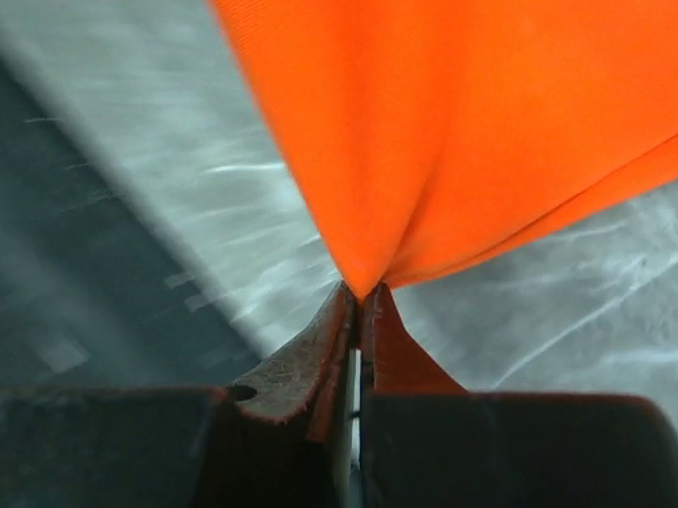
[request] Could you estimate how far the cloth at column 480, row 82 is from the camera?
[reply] It's 14.7 centimeters away.
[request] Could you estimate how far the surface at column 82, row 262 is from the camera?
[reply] It's 21.4 centimeters away.
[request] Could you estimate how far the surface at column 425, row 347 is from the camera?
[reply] It's 19.9 centimeters away.
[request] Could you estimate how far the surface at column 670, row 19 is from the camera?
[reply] It's 13.1 centimeters away.
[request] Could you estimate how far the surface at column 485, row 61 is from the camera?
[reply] It's 14.5 centimeters away.
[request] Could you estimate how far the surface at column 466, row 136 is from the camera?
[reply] It's 15.2 centimeters away.
